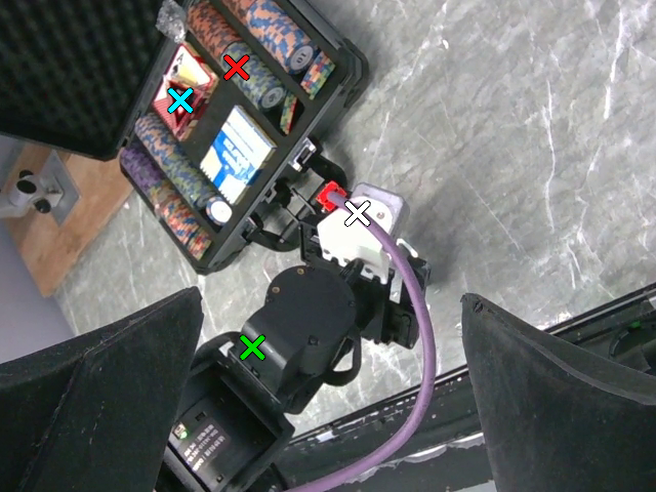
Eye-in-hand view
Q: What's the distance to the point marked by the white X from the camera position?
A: From the lens, the point marked by the white X is about 30.2 centimetres away.
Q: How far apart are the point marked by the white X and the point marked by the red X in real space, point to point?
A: The distance from the point marked by the white X to the point marked by the red X is 25.2 centimetres.
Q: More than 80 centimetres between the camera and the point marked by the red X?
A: No
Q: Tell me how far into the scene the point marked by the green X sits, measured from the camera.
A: The z-distance from the camera to the point marked by the green X is 26.0 centimetres.
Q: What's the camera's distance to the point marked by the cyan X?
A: As far as I can tell, the point marked by the cyan X is 51.5 centimetres from the camera.
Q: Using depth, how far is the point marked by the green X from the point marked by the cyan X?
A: The distance from the point marked by the green X to the point marked by the cyan X is 36.3 centimetres.
